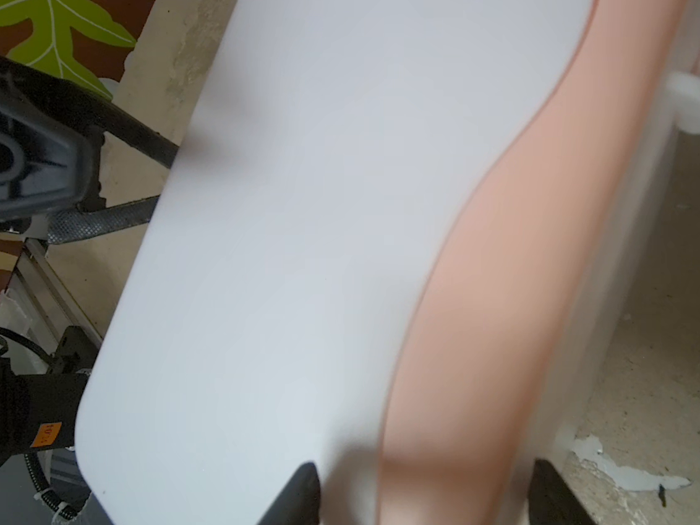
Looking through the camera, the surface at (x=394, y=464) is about 9.3 centimeters away.
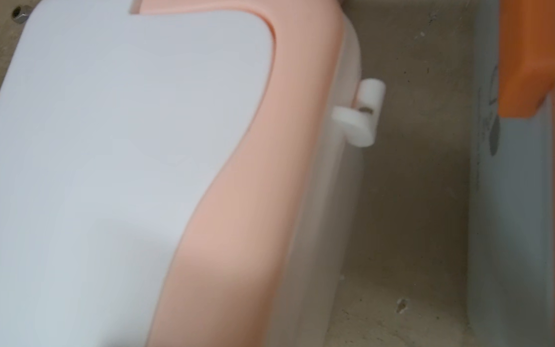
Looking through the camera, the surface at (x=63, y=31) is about 13.4 centimeters away.
